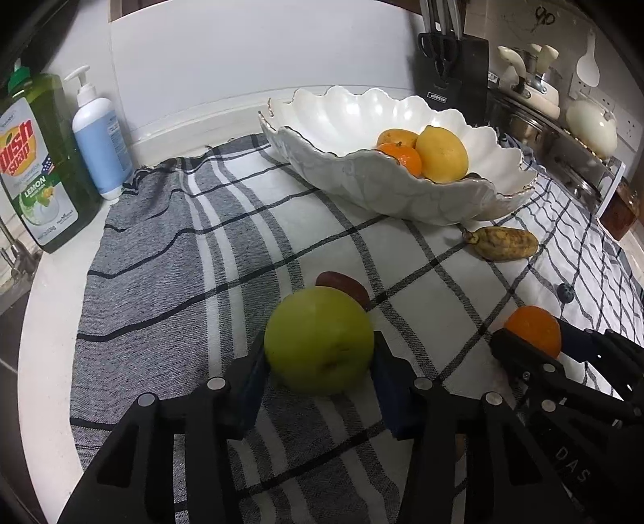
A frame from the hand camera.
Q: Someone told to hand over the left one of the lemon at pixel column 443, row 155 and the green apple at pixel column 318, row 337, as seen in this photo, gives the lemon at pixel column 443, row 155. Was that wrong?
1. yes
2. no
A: 1
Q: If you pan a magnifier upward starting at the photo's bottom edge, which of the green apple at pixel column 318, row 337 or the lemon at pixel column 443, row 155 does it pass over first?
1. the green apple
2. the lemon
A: 1
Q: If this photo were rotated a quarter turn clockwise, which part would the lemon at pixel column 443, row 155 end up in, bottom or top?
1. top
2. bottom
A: 2
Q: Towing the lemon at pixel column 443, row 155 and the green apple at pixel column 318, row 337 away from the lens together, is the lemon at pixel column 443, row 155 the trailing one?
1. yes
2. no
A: 2
